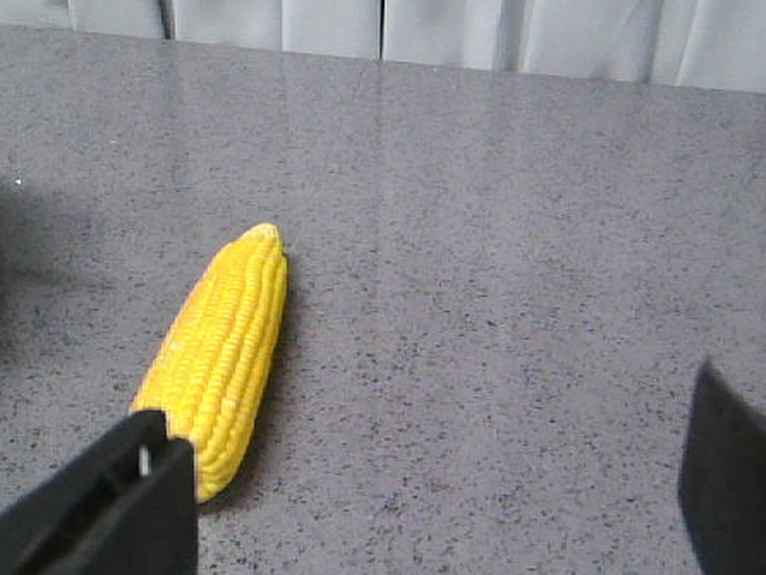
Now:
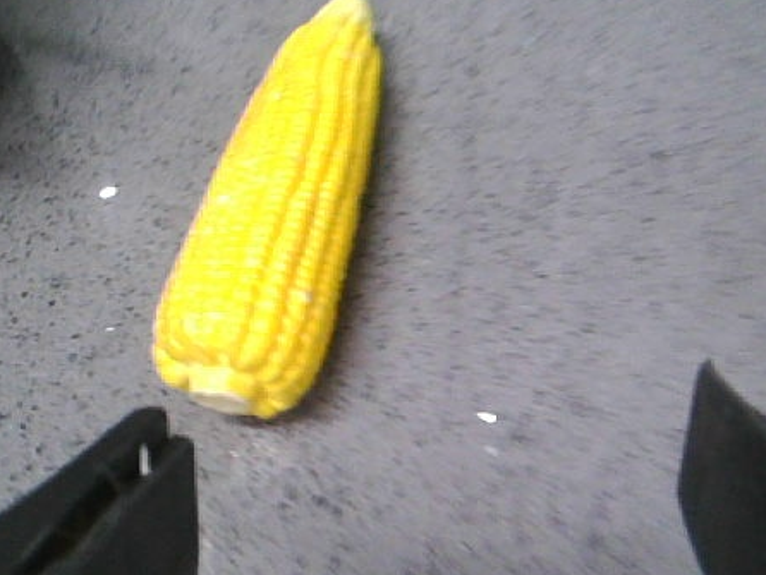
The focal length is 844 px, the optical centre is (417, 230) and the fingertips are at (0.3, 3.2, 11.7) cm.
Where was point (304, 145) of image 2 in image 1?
[233, 311]
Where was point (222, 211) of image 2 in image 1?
[173, 354]
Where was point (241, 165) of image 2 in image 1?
[186, 325]
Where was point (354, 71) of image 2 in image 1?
[269, 268]
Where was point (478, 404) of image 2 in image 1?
[360, 489]
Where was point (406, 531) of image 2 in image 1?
[306, 574]
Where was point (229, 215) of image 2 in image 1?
[178, 355]
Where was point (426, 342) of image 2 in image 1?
[322, 452]
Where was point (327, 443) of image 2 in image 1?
[247, 523]
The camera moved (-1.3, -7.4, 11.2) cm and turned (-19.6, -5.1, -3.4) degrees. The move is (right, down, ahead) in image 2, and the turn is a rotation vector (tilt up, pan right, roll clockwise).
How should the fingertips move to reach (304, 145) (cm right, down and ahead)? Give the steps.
Same point in image 1: (233, 311)
Lens distortion: small
With the camera's turn undone = (233, 311) rotated by (19.6, 5.1, 3.4) degrees = (311, 10)
Shift in y = 10 - 145 = -135 px
Pixels from centre = 10 - 230 = -220 px
Depth = (focal length * move down - pixels from centre * move ahead) / shift = (844 * (-7.4) - (-220) * 11.2) / (-135) = (-6245.6 - (-2464)) / (-135) = -3781.6 / (-135) = 28.0 cm
Right of the camera = (x - centre x) * depth / focal length = (304 - 417) * 28.0 / 844 = -3.7 cm
Down from the camera = (y - centre y) * depth / focal length = (145 - 230) * 28.0 / 844 = -2.8 cm
Offset = (right, down, depth) - fingertips = (-3.7, -2.8, 28.0) - (0.3, 3.2, 11.7) = (-4.0, -6.0, 16.3) cm
Between the fingers? no
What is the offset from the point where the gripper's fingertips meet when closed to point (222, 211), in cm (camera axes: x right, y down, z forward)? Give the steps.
Same point in image 1: (173, 354)
Lens distortion: small
With the camera's turn undone = (173, 354) rotated by (19.6, 5.1, 3.4) degrees = (253, 50)
Shift in y = 50 - 211 = -161 px
Pixels from centre = 50 - 230 = -180 px
Depth = (focal length * move down - pixels from centre * move ahead) / shift = (844 * (-7.4) - (-180) * 11.2) / (-161) = (-6245.6 - (-2016)) / (-161) = -4229.6 / (-161) = 26.3 cm
Right of the camera = (x - centre x) * depth / focal length = (222 - 417) * 26.3 / 844 = -6.1 cm
Down from the camera = (y - centre y) * depth / focal length = (211 - 230) * 26.3 / 844 = -0.6 cm
Offset = (right, down, depth) - fingertips = (-6.1, -0.6, 26.3) - (0.3, 3.2, 11.7) = (-6.4, -3.8, 14.6) cm
Between the fingers? no
